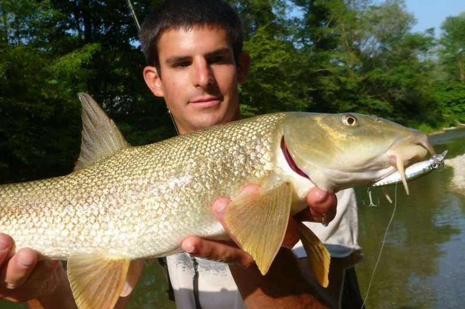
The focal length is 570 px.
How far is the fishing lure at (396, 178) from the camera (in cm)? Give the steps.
Opposite edges: (368, 197), (447, 154)
Actual size ≈ 11.1 cm
Size in the image = √((447 − 368)² + (197 − 154)²) = 90 px
Depth = focal length × actual size / size in the image = 570 × 11.1 / 90 = 70.3 cm
